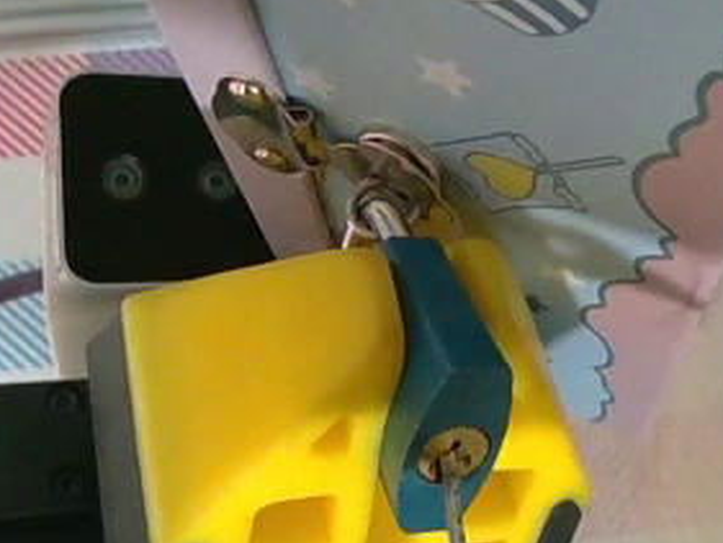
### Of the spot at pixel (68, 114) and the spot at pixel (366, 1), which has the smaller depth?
the spot at pixel (366, 1)

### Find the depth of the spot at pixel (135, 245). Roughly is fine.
approximately 19 cm

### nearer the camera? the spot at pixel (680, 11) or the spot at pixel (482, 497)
the spot at pixel (680, 11)

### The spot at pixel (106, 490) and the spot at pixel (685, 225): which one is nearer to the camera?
the spot at pixel (685, 225)

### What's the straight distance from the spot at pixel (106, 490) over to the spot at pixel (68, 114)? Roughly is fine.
approximately 8 cm

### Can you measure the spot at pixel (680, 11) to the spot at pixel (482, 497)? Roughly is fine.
approximately 7 cm

